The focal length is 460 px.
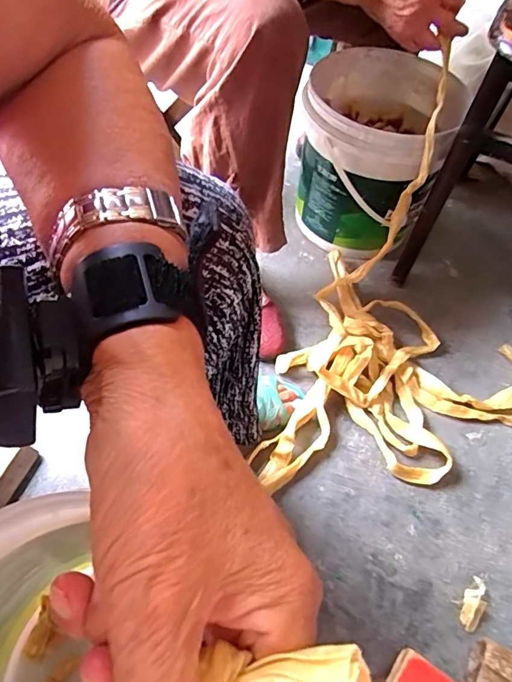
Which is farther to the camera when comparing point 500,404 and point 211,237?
point 500,404

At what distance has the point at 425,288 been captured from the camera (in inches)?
32.34

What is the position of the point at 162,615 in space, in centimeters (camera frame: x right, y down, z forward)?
(-2.3, 6.7, 11.3)

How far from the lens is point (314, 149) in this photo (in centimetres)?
72.6

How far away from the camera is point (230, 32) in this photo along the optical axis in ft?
1.391

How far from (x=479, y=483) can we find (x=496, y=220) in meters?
0.576

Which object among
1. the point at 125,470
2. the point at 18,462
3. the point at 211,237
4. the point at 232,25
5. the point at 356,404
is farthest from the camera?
the point at 356,404

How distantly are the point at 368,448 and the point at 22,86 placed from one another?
0.596m

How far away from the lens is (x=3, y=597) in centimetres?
43.2

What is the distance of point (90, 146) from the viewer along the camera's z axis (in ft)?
0.642

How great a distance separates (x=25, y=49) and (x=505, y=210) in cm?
100.6

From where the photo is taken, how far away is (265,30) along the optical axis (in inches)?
16.08

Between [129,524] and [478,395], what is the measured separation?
71.2 centimetres

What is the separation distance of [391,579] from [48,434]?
0.483 metres

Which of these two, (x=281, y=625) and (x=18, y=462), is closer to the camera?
(x=281, y=625)

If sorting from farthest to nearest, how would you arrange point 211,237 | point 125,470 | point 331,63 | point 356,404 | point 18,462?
point 331,63 → point 356,404 → point 18,462 → point 211,237 → point 125,470

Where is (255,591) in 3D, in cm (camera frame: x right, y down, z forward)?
(0.0, 7.1, 13.0)

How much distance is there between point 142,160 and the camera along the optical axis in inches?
7.95

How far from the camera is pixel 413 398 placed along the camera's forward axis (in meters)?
0.715

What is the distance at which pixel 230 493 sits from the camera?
136 mm

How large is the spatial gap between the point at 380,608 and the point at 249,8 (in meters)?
0.652

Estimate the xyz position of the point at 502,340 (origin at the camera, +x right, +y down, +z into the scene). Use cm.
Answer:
(42.2, -0.2, 79.4)

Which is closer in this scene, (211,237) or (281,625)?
(281,625)
